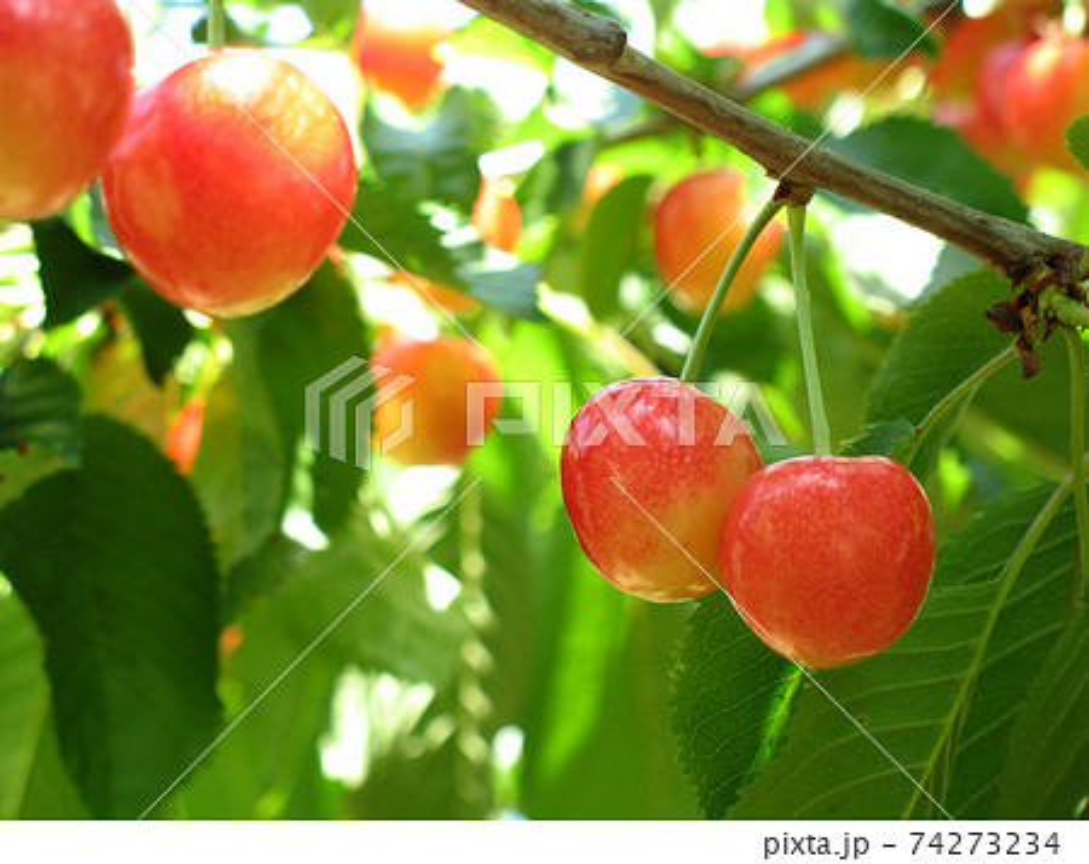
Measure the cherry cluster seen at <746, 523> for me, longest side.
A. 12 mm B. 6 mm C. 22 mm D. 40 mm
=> D
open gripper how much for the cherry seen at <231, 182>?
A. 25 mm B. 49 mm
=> A
